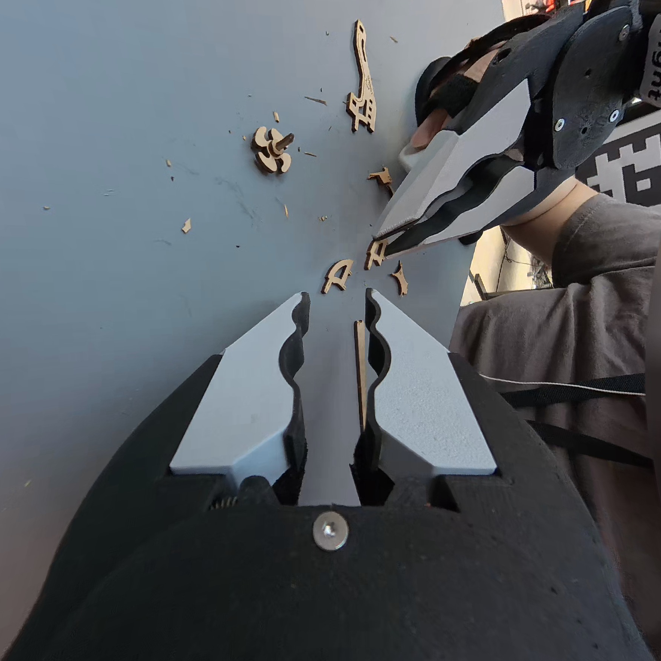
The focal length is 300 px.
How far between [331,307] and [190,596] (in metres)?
0.155

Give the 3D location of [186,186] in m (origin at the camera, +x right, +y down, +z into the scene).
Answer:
(-0.059, -0.060, 0.125)

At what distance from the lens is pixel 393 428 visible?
0.235ft

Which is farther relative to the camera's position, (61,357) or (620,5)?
(620,5)

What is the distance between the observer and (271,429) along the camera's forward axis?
0.072 meters

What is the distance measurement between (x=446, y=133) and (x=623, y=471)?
0.921 feet

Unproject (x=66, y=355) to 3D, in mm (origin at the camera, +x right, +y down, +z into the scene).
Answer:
(-84, 8, 100)

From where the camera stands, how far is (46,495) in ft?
0.319

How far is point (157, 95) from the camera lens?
0.117 meters

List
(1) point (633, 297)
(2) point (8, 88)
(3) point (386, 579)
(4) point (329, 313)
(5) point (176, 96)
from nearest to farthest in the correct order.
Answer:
(3) point (386, 579) < (2) point (8, 88) < (5) point (176, 96) < (4) point (329, 313) < (1) point (633, 297)

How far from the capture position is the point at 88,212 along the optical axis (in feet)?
0.337

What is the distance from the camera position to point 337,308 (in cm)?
19.4

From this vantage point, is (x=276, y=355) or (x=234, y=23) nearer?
(x=276, y=355)

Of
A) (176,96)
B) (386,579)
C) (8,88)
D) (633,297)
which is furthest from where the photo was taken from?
(633,297)

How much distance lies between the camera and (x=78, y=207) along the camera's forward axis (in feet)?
0.331

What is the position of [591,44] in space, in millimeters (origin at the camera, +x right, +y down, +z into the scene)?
(126, -137, 136)

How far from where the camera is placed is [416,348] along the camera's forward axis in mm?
96

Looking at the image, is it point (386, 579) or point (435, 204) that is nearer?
point (386, 579)

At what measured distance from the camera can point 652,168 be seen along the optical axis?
1.860 ft

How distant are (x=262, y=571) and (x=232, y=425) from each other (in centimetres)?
3.3

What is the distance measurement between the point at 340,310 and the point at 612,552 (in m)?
0.263

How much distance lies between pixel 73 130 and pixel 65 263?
4.4 centimetres

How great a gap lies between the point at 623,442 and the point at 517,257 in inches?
153.63
